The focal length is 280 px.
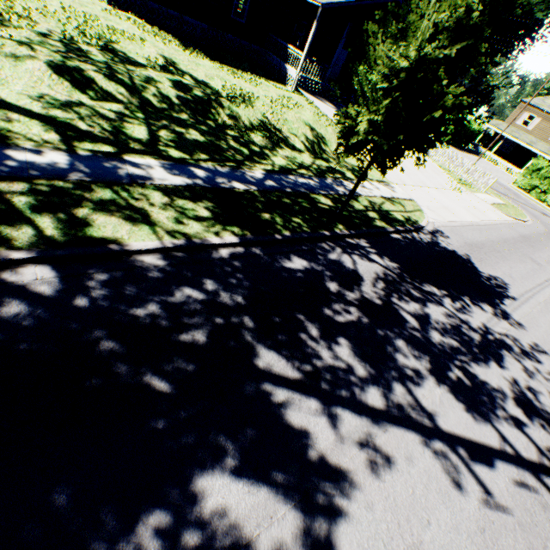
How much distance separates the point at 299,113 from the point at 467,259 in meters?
10.4

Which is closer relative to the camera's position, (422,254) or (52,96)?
(52,96)

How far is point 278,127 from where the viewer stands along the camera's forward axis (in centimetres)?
1232

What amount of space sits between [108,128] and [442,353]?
10172 mm

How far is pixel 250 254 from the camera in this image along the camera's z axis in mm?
6109

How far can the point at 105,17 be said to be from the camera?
501 inches

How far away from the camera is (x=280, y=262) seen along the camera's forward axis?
6.31 m

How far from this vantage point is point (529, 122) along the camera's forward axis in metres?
41.2

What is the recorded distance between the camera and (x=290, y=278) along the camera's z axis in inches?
238

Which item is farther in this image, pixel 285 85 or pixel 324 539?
pixel 285 85

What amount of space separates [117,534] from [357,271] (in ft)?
21.0

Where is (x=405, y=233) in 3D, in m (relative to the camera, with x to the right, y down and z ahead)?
(4.86, -1.56, 10.27)

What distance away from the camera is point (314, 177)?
10484 mm

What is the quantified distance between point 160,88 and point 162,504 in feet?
38.5

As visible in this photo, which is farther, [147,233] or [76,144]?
[76,144]

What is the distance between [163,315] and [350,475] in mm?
3476

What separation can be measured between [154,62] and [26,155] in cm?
840

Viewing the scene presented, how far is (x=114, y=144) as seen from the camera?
712cm

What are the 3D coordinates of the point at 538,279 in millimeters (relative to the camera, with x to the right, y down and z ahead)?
(11613, 208, 12125)

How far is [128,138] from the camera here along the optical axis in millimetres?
7566

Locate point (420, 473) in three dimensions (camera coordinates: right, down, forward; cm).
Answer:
(214, 292, 405)

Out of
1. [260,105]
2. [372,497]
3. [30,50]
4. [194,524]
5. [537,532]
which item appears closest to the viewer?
[194,524]

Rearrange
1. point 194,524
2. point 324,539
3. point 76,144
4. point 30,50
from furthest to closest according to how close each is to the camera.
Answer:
point 30,50, point 76,144, point 324,539, point 194,524
